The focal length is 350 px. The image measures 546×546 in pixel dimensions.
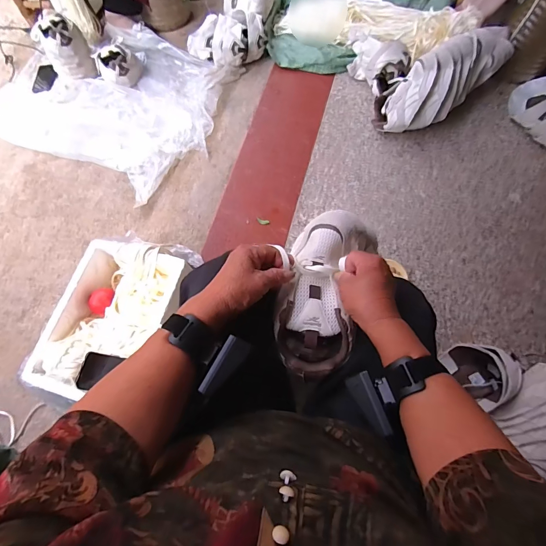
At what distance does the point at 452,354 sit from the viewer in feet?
2.81

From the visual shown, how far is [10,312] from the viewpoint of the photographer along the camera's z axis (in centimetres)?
94.8

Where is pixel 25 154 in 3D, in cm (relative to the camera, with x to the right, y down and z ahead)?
(-79.6, -38.0, 112.0)

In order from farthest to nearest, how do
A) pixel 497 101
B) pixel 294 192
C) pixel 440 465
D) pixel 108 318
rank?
pixel 497 101 → pixel 294 192 → pixel 108 318 → pixel 440 465

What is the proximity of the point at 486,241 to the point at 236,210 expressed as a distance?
0.72 metres

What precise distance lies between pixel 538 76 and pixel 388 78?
1.882 feet

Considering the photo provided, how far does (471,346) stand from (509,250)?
35.6cm

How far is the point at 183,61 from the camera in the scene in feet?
4.00

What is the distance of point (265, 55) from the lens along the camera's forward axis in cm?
119.3

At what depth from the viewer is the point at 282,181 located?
1.04 meters

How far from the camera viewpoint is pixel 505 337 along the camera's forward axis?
89.9 cm

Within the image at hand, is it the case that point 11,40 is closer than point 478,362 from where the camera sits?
No

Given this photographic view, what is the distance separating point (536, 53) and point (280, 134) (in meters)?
0.86

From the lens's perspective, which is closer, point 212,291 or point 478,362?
point 212,291

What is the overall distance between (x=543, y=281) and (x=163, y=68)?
136.4cm

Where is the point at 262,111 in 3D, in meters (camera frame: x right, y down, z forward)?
(-0.034, -0.507, 1.103)

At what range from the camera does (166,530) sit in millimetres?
213

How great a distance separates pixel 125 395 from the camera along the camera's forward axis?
0.31m

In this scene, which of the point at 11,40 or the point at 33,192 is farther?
the point at 11,40

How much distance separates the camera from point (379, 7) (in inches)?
47.97

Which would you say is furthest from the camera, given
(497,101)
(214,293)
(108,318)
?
(497,101)

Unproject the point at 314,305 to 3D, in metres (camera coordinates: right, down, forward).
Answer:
(0.053, 0.041, 0.445)

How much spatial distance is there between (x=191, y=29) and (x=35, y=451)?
1.49m
